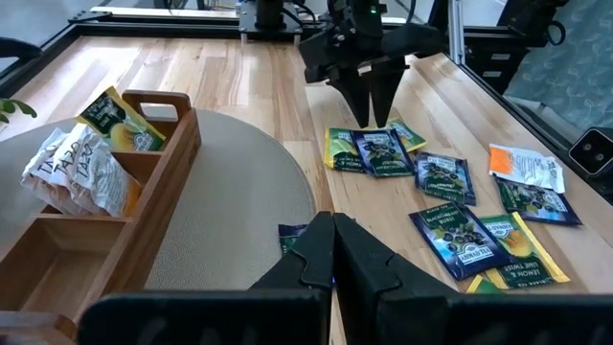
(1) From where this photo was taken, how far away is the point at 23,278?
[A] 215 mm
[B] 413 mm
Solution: A
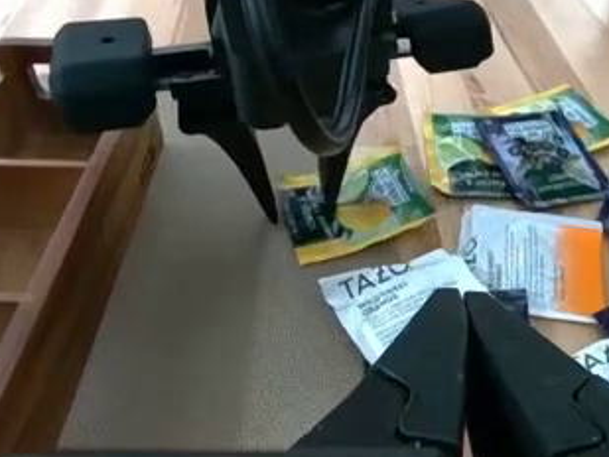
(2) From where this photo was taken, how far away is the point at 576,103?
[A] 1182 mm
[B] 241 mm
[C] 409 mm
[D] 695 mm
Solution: C
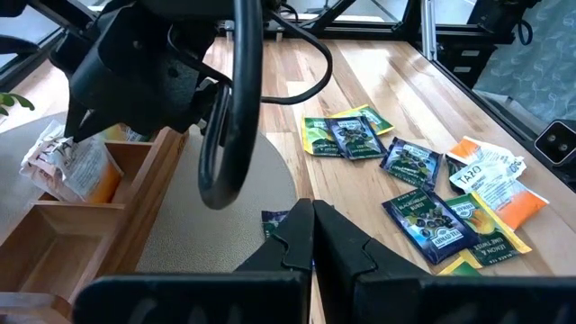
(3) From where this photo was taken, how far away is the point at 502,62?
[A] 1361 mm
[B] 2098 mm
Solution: B
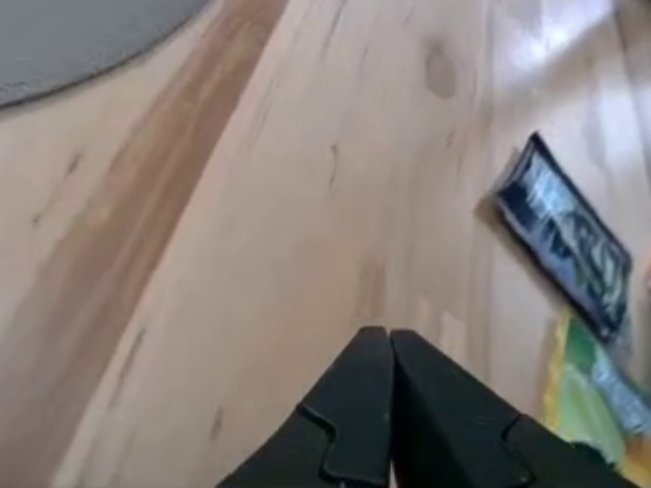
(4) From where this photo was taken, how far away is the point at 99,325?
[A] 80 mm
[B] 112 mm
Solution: B
